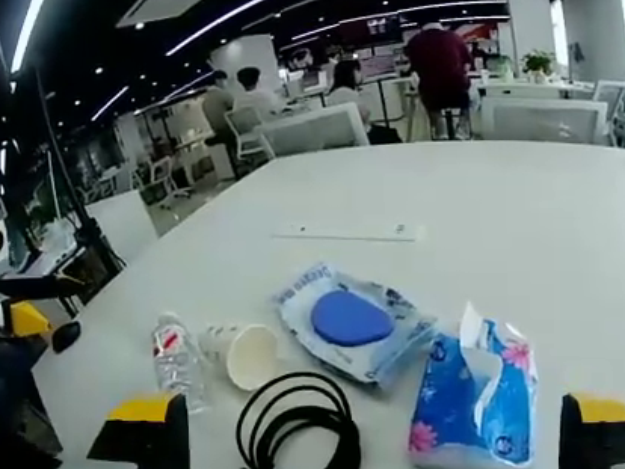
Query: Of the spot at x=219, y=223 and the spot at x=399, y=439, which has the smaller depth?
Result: spot at x=399, y=439
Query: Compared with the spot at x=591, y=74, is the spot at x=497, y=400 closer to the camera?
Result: Yes.
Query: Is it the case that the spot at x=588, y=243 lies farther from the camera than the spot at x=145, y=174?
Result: No.
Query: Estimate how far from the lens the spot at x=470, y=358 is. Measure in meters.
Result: 0.219
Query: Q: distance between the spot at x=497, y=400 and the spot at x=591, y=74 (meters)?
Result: 5.365
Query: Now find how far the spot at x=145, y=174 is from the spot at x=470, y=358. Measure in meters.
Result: 5.046
